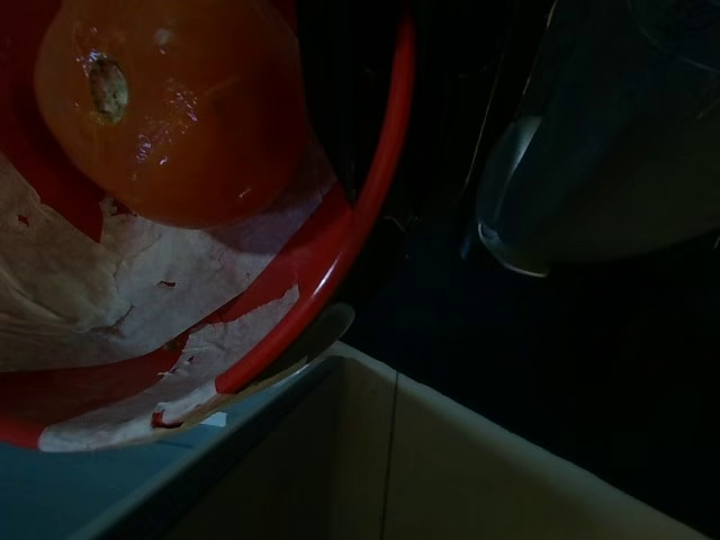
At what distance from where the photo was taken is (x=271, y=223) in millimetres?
125

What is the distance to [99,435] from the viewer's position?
0.072 meters

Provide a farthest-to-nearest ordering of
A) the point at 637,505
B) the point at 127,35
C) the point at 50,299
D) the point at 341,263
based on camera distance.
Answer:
1. the point at 637,505
2. the point at 50,299
3. the point at 127,35
4. the point at 341,263

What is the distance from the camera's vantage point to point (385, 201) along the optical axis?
62 mm

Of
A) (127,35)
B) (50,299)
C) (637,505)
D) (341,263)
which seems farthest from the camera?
(637,505)

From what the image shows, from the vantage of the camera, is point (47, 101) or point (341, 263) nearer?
point (341, 263)

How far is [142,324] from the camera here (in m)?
0.129

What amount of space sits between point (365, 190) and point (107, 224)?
0.355ft

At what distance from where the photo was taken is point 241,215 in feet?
0.360

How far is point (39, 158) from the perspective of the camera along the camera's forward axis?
5.12 inches

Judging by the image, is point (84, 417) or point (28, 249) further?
point (28, 249)

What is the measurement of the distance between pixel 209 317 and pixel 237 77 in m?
0.067

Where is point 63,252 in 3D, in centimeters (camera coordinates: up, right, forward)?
(0.7, -8.8, 13.0)

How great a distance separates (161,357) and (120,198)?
0.143ft

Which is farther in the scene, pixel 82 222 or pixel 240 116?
pixel 82 222

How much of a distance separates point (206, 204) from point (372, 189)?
2.19 inches

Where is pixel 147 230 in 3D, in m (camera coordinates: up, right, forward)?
(0.014, -0.064, 0.135)

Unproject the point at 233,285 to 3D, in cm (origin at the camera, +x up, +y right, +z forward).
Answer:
(-0.3, -3.6, 12.9)

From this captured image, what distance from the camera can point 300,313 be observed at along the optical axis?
0.064 m

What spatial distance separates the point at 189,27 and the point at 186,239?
6.1 centimetres

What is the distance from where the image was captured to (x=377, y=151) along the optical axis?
0.061m

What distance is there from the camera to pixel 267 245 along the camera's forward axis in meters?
0.127
